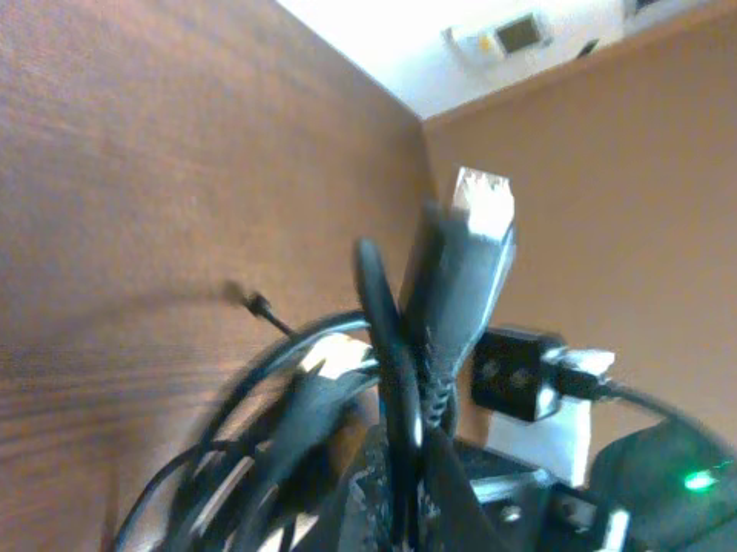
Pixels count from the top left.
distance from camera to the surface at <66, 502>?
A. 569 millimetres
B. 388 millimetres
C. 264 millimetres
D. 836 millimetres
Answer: C
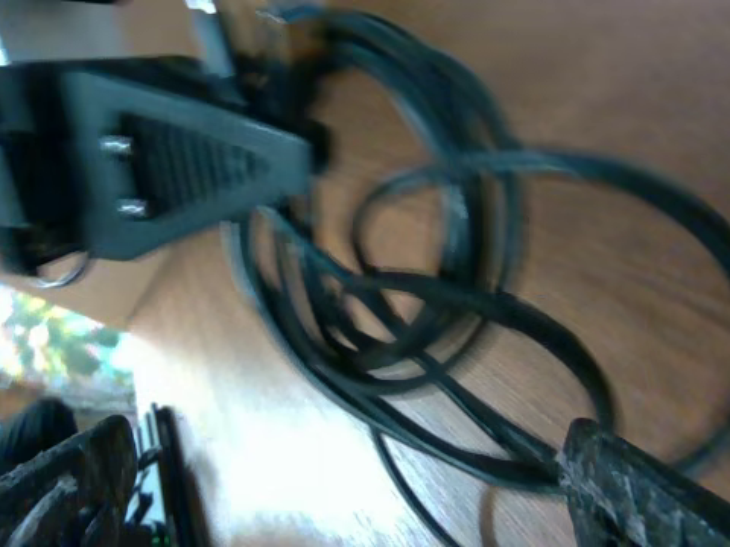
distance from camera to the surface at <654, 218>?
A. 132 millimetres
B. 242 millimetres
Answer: B
